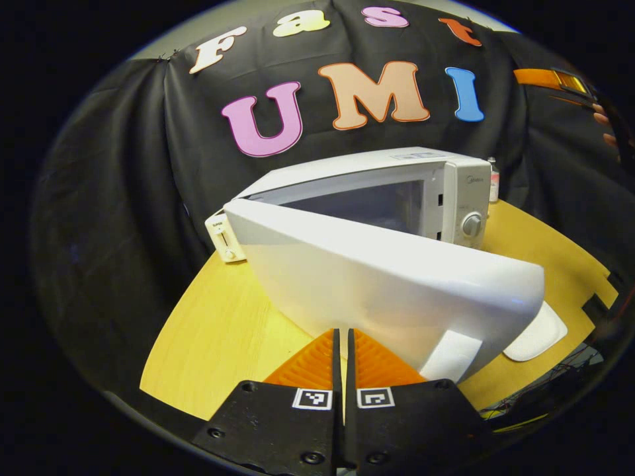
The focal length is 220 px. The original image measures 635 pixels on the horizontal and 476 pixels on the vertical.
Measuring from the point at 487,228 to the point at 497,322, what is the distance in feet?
1.847

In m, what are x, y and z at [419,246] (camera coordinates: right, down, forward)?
(0.059, 0.005, 0.111)

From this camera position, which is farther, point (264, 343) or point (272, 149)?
point (272, 149)

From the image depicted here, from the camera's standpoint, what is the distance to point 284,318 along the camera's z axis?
0.380 m

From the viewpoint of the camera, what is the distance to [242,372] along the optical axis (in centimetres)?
27.3

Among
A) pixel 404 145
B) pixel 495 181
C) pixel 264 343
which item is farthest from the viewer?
pixel 404 145

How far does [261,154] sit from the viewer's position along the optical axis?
715 mm

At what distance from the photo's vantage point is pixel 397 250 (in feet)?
0.371

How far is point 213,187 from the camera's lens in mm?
771

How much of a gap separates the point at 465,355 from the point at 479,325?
2.3 cm

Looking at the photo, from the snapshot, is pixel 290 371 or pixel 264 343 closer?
pixel 290 371

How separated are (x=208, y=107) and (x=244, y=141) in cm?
25.7

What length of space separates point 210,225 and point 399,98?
779mm

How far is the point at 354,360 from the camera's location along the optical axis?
0.097 meters

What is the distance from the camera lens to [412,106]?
55.7 centimetres

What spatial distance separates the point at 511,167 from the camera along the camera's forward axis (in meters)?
0.601

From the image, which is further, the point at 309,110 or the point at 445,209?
the point at 309,110

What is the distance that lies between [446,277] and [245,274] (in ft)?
1.790

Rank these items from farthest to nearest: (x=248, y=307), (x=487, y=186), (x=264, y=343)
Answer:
1. (x=248, y=307)
2. (x=264, y=343)
3. (x=487, y=186)

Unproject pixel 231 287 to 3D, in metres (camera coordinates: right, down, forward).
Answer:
(-0.227, 0.145, 0.508)

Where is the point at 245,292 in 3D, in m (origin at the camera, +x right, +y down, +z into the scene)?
(-0.178, 0.149, 0.480)

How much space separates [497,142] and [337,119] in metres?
0.693

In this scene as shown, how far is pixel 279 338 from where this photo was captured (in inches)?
13.32
